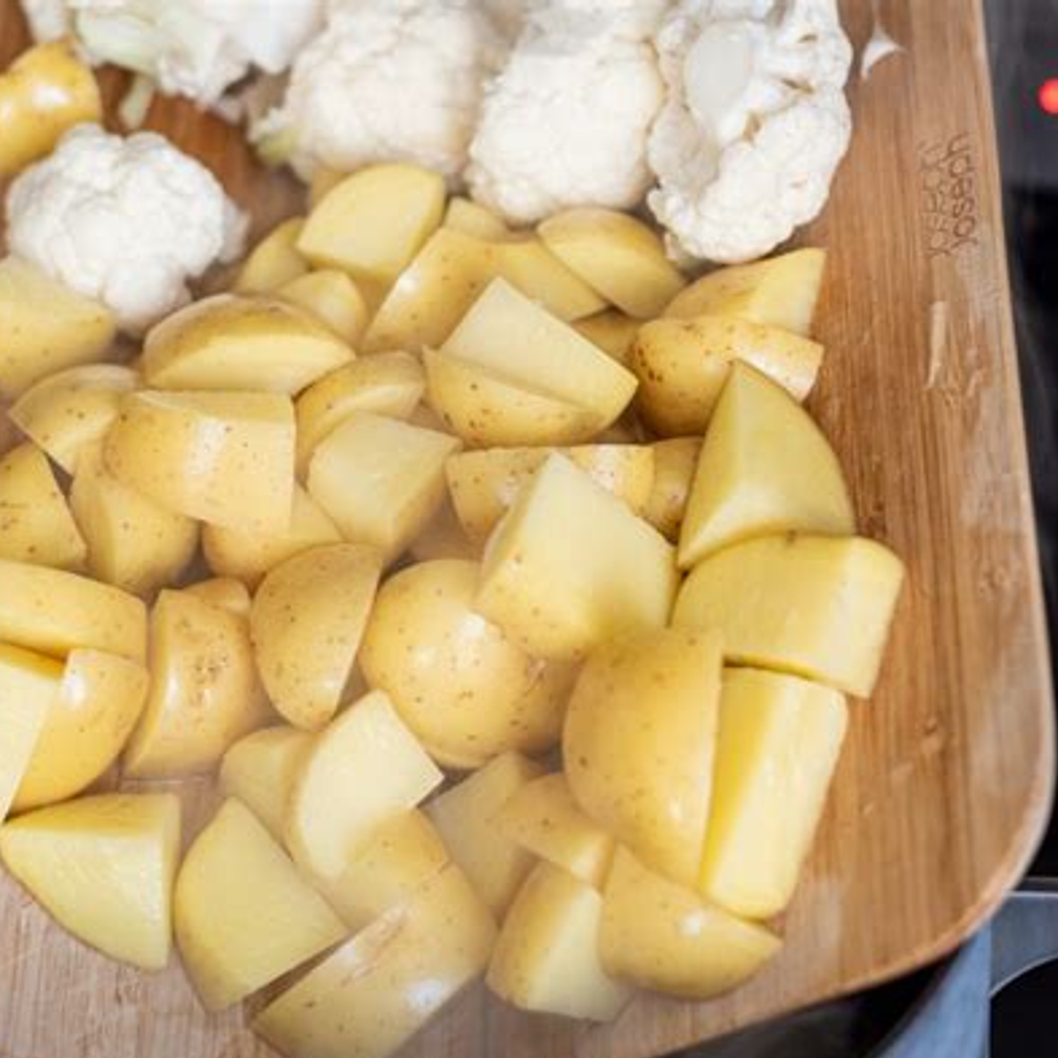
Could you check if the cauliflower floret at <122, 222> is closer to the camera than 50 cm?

no

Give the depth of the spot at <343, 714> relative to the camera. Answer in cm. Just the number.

53.0

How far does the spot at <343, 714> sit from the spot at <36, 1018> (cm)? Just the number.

9.3

